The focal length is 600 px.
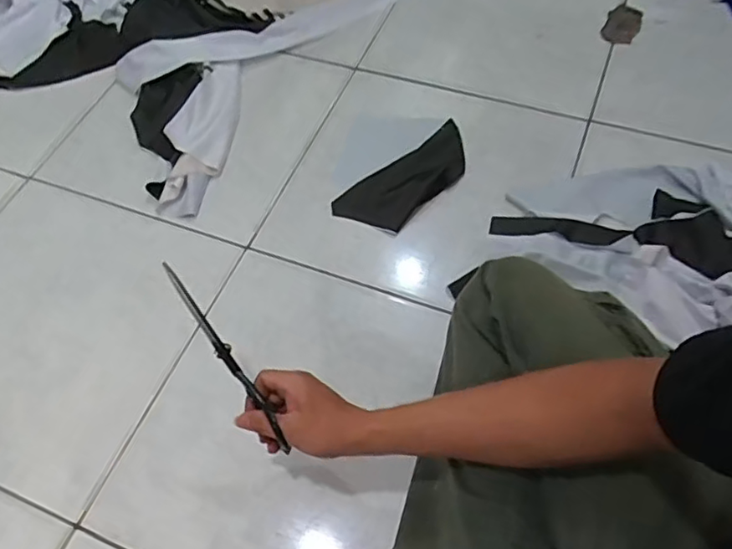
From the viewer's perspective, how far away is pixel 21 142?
0.989 metres

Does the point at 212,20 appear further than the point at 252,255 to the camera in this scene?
Yes

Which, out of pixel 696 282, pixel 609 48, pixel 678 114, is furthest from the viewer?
pixel 609 48

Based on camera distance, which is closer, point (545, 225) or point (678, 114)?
point (545, 225)

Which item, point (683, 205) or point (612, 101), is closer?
point (683, 205)

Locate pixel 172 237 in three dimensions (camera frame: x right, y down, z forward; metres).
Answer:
(-0.276, -0.053, 0.851)

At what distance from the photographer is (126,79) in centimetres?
102.5

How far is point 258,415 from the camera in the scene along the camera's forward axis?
0.583m

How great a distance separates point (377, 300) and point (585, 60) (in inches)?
22.64

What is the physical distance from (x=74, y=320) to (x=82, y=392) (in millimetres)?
105

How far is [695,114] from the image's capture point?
2.906 ft

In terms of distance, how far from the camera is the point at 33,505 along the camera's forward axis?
67.6 centimetres

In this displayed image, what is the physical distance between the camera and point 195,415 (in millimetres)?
709

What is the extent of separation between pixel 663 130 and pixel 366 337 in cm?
55.5

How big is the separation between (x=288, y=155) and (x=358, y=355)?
39.1 cm

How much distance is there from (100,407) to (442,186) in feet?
1.797

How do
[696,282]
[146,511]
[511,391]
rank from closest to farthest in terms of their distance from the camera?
[511,391] < [146,511] < [696,282]

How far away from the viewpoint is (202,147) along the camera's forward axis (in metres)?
0.948

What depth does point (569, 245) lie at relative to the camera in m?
0.781

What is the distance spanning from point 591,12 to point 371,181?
1.747ft

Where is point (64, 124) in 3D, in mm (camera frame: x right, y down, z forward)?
(-506, -252, 1002)

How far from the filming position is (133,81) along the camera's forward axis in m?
1.022

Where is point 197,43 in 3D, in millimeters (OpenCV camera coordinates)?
(-289, -398, 1026)
